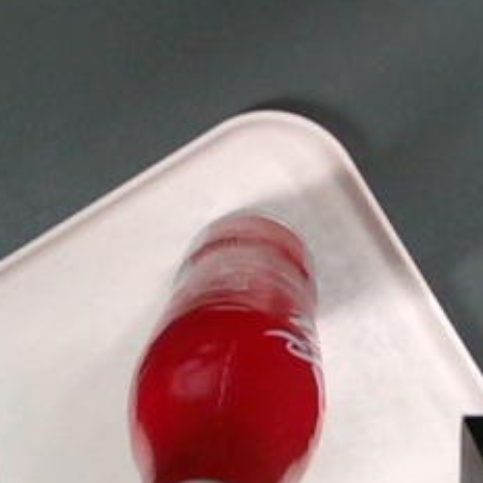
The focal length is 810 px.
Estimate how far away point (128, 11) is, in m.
0.30
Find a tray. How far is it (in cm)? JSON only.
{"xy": [53, 448], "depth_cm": 32.5}
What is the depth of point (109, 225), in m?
0.31
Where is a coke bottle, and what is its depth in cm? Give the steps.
Pixel: (223, 419)
Endpoints: (132, 431), (313, 445)
Apparent span = √((313 − 132)² + (445 − 431)²) = 182 px
True span ≈ 4.3 cm
Depth = focal length × true span / apparent span = 810 × 4.3 / 182 = 19.1 cm
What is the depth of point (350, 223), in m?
0.31
